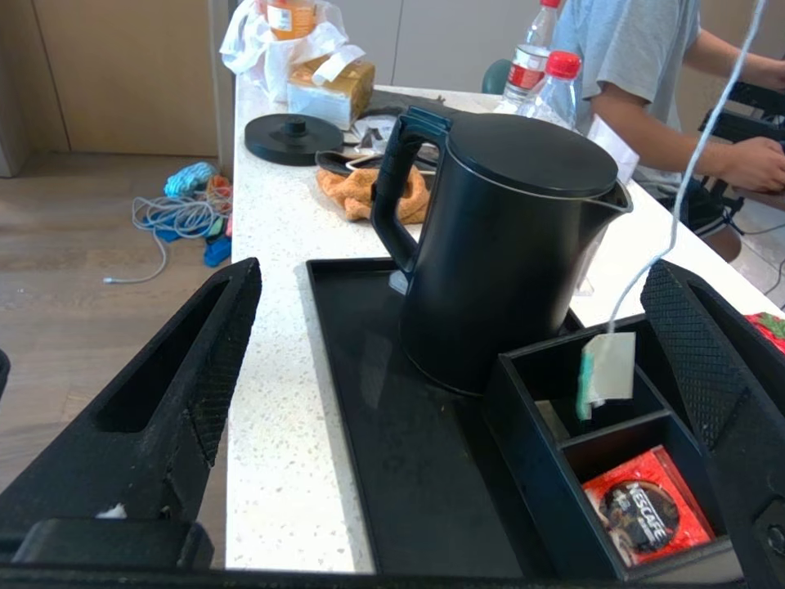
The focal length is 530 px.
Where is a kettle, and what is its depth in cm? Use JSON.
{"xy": [529, 193], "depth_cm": 32.8}
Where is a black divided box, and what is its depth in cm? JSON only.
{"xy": [558, 451], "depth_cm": 31.6}
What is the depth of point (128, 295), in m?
1.61
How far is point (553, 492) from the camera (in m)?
0.31
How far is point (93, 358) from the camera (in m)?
1.40
